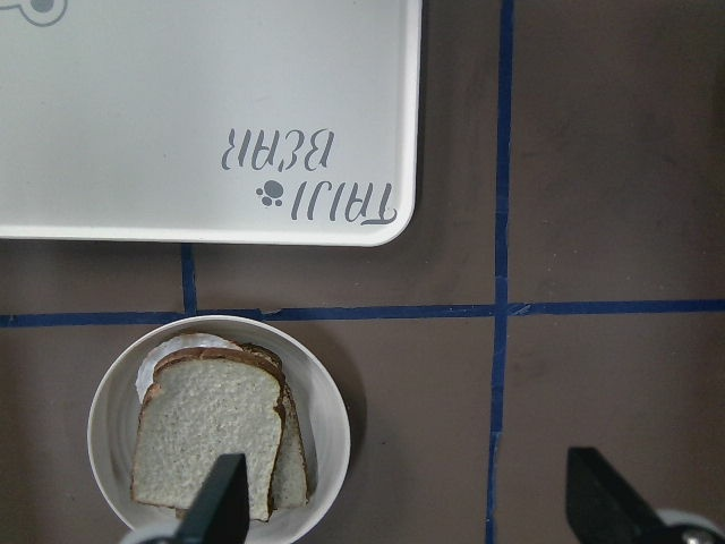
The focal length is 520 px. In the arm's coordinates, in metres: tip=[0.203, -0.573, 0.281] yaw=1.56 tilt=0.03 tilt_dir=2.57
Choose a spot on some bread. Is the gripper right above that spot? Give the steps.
Bread: pixel (230, 413)
Spot straight below the gripper: (375, 318)
Gap right in the picture ~ -0.109 m
Gap up in the picture ~ -0.059 m
Picture right, in the arm's axes = (cos(yaw), sin(yaw)) = (cos(1.56), sin(1.56)) = (0.011, 1.000)
Picture up, in the arm's axes = (-sin(yaw), cos(yaw)) = (-1.000, 0.011)
Move = gap right * picture right + gap up * picture up = -0.109 * (0.011, 1.000) + (-0.059) * (-1.000, 0.011) = (0.058, -0.110) m
Goal = tip + move = (0.203, -0.573) + (0.058, -0.110) = (0.261, -0.683) m
Distance to move = sqrt(0.058**2 + (-0.110)**2) = 0.124 m
Lined up (within 0.02 m)? 0.124 >= 0.02, so no
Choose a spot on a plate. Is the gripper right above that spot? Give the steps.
Plate: pixel (117, 407)
Spot straight below the gripper: (375, 318)
Gap right in the picture ~ -0.209 m
Gap up in the picture ~ -0.064 m
Picture right, in the arm's axes = (cos(yaw), sin(yaw)) = (cos(1.56), sin(1.56)) = (0.011, 1.000)
Picture up, in the arm's axes = (-sin(yaw), cos(yaw)) = (-1.000, 0.011)
Move = gap right * picture right + gap up * picture up = -0.209 * (0.011, 1.000) + (-0.064) * (-1.000, 0.011) = (0.062, -0.210) m
Goal = tip + move = (0.203, -0.573) + (0.062, -0.210) = (0.265, -0.783) m
Distance to move = sqrt(0.062**2 + (-0.210)**2) = 0.219 m
Lined up (within 0.02 m)? 0.219 >= 0.02, so no
